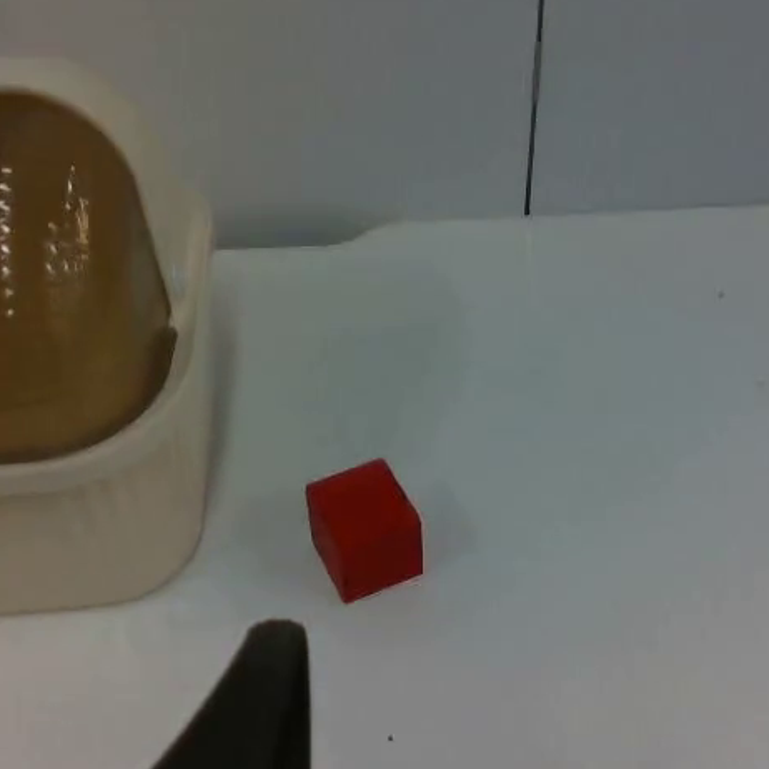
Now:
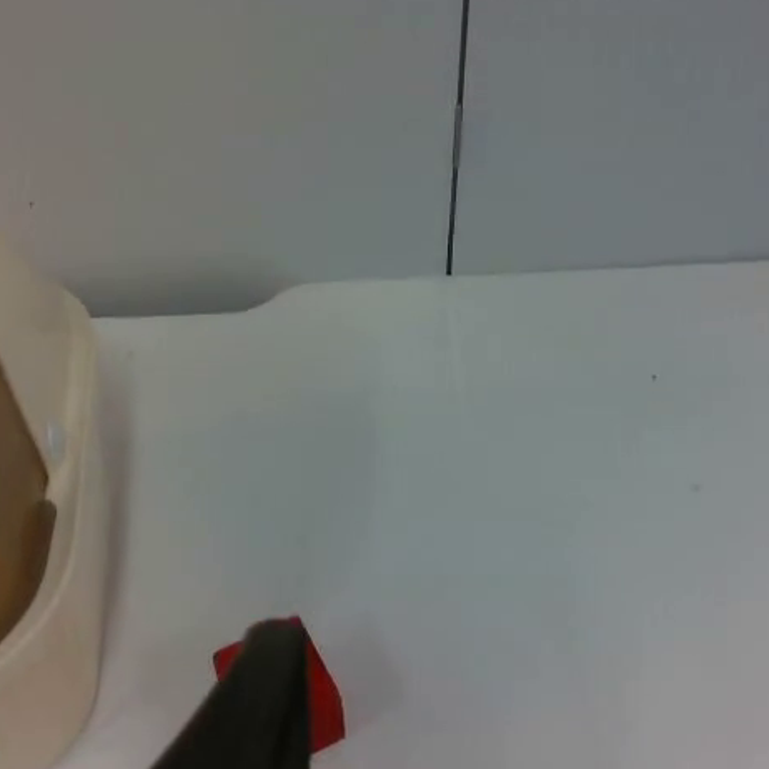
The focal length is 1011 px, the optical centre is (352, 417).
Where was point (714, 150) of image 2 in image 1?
out of view
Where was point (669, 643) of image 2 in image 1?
[732, 508]
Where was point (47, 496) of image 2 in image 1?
[170, 323]
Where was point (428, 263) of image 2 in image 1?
[507, 204]
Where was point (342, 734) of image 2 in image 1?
[420, 569]
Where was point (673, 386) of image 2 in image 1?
[740, 304]
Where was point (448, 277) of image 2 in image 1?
[527, 216]
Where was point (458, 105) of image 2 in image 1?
[538, 41]
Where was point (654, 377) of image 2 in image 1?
[723, 296]
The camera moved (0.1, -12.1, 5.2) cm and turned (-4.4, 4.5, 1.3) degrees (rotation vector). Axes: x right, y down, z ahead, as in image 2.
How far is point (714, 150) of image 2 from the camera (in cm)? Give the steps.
Same point in image 1: out of view, so can't triangulate
Estimated depth ≈ 68.1 cm
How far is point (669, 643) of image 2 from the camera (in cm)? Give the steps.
Same point in image 1: (732, 508)
Lens distortion: small
With the camera's turn undone = (732, 508) rotated by (4.4, -4.5, -1.3) degrees = (644, 421)
Shift in y = 421 − 643 = -222 px
Pixels from centre = 421 − 417 = 4 px
Depth = (focal length × move down − pixels from centre × move ahead) / shift = (1011 × (-12.1) − 4 × 5.2) / (-222) = (-12233.1 − 20.8) / (-222) = -12253.9 / (-222) = 55.2 cm
